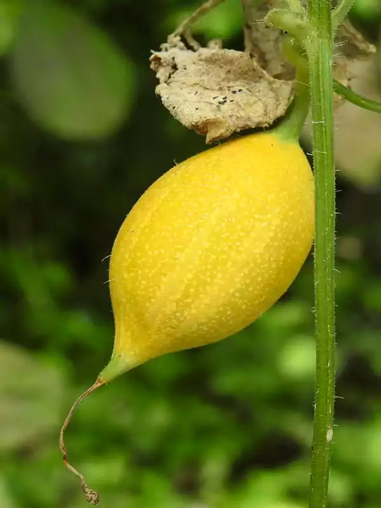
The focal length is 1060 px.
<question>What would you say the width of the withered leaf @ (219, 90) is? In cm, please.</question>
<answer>1.7 cm</answer>
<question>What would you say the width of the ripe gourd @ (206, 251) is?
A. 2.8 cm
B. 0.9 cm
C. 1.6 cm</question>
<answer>A.</answer>
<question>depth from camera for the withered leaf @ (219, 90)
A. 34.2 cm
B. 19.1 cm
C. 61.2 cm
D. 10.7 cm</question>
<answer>B.</answer>
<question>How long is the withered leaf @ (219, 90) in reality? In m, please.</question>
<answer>0.025 m</answer>
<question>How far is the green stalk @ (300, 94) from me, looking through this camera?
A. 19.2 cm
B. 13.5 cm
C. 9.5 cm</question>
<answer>A.</answer>
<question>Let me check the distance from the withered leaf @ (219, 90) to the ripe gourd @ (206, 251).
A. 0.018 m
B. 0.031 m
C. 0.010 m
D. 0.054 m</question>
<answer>B.</answer>
